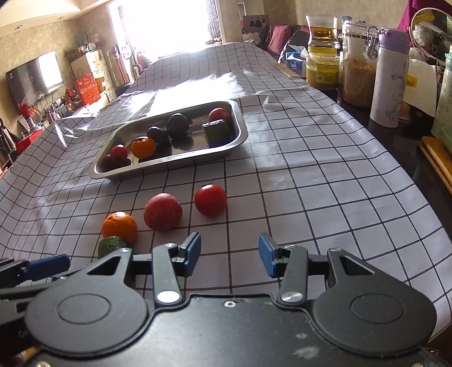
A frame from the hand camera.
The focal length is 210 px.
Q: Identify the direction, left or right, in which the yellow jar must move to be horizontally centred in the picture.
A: Left
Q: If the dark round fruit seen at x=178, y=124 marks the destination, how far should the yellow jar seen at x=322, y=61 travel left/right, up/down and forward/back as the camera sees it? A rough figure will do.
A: 0.31 m left, 0.19 m down, 0.05 m back
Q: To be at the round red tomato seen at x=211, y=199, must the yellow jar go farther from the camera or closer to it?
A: Closer
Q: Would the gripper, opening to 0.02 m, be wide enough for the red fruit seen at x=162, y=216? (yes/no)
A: No
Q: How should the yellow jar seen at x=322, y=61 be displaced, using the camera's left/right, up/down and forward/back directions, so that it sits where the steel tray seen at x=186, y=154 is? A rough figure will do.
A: 0.27 m left, 0.25 m down, 0.15 m back
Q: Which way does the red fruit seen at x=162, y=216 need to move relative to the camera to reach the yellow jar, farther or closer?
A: Farther
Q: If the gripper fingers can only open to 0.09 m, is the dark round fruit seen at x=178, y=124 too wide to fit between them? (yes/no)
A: No
